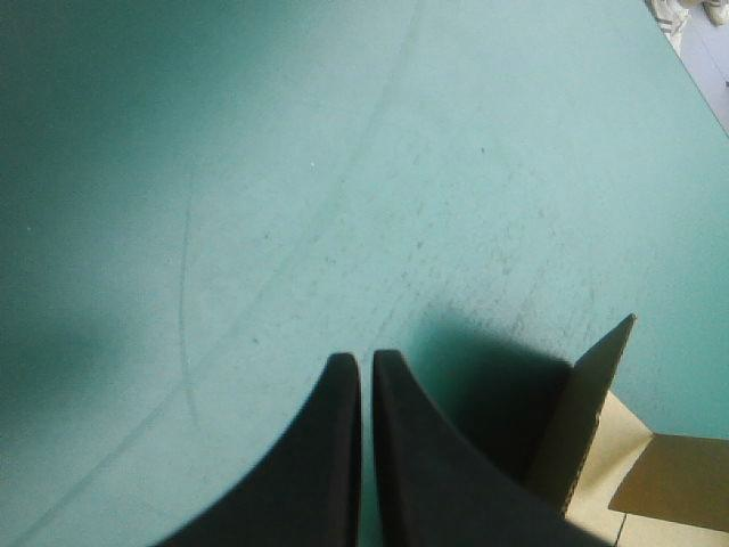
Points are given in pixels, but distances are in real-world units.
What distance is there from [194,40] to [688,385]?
0.445 metres

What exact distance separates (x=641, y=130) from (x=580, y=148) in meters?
0.082

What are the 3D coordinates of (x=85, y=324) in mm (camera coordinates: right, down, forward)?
(-111, 32, 230)

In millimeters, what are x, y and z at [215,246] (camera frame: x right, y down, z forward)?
(-67, 1, 261)

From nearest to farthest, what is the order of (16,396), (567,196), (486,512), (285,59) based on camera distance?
(486,512) → (16,396) → (285,59) → (567,196)

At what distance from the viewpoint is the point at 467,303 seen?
0.341 metres

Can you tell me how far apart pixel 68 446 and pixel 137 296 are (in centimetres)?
6.3

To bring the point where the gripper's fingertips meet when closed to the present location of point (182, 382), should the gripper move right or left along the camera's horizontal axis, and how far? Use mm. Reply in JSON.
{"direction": "left", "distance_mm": 79}

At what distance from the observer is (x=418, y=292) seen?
322 mm

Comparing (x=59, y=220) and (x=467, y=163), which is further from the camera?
(x=467, y=163)

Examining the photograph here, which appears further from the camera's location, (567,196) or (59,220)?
(567,196)

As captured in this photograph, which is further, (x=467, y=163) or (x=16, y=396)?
(x=467, y=163)

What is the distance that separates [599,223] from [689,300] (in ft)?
0.415

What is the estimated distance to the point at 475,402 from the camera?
337mm

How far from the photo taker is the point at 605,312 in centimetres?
41.1

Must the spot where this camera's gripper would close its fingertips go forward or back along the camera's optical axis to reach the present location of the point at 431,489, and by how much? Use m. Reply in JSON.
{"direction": "back", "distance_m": 0.051}

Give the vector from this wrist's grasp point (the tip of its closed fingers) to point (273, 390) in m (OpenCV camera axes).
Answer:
(-0.043, 0.038, 0.150)

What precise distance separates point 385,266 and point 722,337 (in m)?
0.358

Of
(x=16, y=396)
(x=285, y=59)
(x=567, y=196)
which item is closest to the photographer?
(x=16, y=396)

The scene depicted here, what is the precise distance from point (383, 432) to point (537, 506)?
35 millimetres

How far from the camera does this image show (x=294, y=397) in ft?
0.904

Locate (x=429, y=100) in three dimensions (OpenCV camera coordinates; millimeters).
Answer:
(42, -87, 340)

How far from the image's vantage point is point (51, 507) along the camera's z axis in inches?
8.59

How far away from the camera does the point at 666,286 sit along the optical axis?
17.94 inches

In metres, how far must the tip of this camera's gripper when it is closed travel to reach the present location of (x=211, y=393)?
0.155

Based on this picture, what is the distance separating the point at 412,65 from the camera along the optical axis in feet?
1.098

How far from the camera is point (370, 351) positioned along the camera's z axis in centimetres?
30.1
